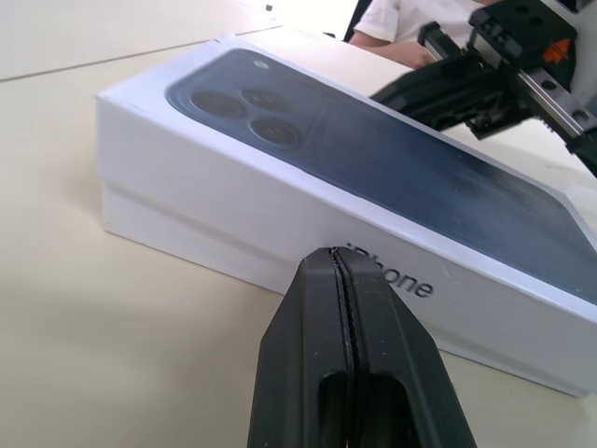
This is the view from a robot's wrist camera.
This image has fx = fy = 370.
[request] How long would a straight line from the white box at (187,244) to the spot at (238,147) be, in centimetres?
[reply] 3.8cm
